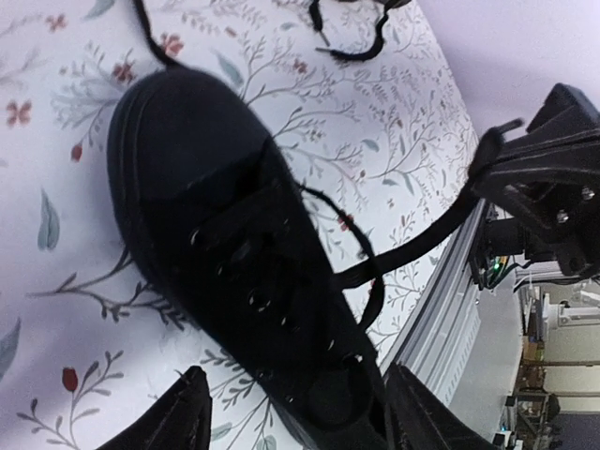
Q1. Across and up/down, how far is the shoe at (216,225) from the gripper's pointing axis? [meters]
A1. 0.030 left, 0.037 up

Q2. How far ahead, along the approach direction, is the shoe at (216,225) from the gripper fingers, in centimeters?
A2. 3.9

